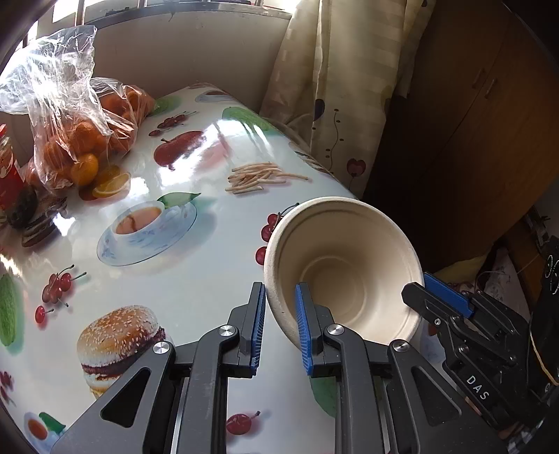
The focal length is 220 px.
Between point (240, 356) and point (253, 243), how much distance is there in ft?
0.427

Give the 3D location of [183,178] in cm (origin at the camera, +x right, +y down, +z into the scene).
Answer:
(-10.7, -6.3, 22.1)

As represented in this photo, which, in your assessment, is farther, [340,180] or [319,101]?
[340,180]

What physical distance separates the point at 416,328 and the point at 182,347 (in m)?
0.148

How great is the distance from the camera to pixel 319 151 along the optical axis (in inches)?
15.66

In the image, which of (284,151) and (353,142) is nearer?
(284,151)

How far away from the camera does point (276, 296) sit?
0.124 meters

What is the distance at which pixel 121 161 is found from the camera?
0.716ft

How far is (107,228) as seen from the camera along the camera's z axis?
0.546ft

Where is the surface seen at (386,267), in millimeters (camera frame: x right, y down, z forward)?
(96, 29, 173)

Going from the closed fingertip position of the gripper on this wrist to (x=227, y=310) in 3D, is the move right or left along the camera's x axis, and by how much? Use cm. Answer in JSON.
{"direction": "left", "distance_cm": 3.9}

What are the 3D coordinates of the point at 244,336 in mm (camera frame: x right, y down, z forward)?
(-13, 40, 77)

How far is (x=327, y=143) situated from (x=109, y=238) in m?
0.391

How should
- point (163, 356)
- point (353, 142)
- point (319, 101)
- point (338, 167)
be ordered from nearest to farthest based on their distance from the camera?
point (163, 356)
point (319, 101)
point (353, 142)
point (338, 167)

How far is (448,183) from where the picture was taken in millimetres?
598

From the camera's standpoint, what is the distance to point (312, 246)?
0.178 m

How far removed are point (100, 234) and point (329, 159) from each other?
15.94 inches

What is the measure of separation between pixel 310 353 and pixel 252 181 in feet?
0.647

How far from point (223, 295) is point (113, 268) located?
10.6cm

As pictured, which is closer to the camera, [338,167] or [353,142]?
[353,142]

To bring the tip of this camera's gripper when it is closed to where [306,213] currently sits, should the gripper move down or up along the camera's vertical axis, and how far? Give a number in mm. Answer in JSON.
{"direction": "up", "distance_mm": 50}

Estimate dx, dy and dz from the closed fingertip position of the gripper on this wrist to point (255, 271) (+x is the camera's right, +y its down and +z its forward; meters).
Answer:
(-0.019, -0.003, 0.051)

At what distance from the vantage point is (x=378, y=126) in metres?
0.353

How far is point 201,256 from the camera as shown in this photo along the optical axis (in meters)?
0.178

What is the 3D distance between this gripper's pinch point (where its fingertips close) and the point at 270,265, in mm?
16

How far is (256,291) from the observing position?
11.1 cm

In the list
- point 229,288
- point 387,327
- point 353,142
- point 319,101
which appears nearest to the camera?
point 387,327
